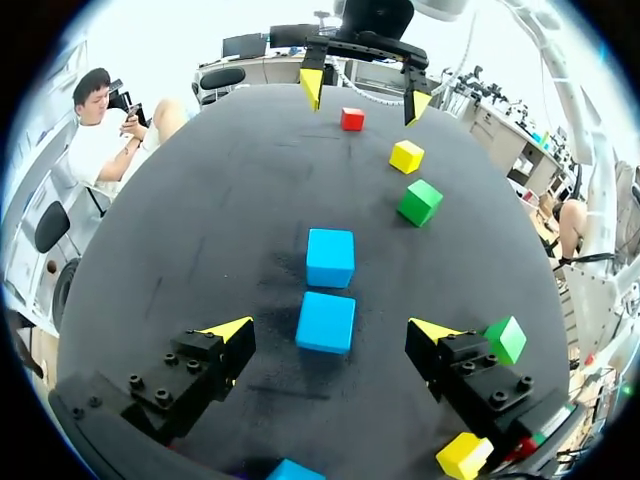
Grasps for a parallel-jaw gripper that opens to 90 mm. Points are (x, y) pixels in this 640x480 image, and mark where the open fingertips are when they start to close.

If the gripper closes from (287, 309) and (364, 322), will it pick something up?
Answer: Yes

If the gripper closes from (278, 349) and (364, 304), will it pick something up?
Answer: Yes

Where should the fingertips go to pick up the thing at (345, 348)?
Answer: [[283, 322], [363, 333]]

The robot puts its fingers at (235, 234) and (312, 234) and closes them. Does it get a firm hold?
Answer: No

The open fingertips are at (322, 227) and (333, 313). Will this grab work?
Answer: No

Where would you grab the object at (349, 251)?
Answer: [[292, 263], [362, 267]]

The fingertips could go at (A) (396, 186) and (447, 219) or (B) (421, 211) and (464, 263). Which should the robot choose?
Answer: A

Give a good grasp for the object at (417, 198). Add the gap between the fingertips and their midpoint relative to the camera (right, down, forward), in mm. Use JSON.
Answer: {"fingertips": [[396, 182], [450, 229]], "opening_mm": 79, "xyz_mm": [98, -42, 205]}

